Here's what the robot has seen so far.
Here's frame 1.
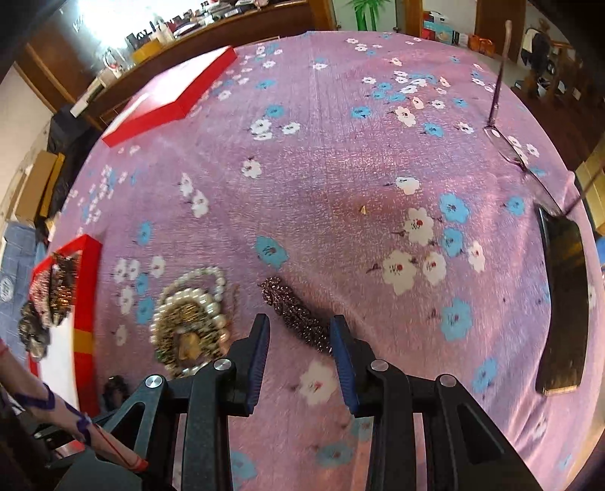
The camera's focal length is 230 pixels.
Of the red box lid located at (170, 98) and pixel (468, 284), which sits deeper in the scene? The red box lid located at (170, 98)
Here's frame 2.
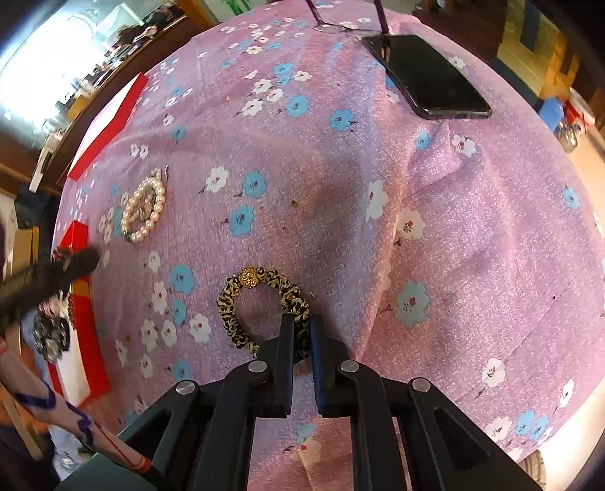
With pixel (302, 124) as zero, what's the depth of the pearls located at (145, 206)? Around 0.03 m
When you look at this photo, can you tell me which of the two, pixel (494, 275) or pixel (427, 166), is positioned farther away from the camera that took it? Pixel (427, 166)
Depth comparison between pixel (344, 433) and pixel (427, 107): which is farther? Pixel (427, 107)
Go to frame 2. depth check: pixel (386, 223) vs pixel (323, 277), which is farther Pixel (323, 277)
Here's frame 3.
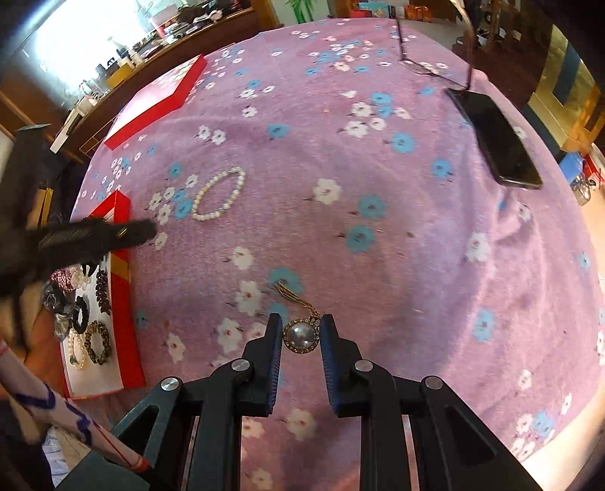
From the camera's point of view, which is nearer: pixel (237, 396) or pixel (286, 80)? Pixel (237, 396)
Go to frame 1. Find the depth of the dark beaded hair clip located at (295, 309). Around 0.14 m
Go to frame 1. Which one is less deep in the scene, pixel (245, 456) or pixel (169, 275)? Pixel (245, 456)
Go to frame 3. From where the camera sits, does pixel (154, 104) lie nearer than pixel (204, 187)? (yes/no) No
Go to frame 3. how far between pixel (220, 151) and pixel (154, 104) Around 0.27 m
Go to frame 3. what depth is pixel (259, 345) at Around 0.09 m
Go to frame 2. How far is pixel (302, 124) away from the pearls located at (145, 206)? Around 0.17 m
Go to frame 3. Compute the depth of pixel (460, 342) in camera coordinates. Around 0.13 m
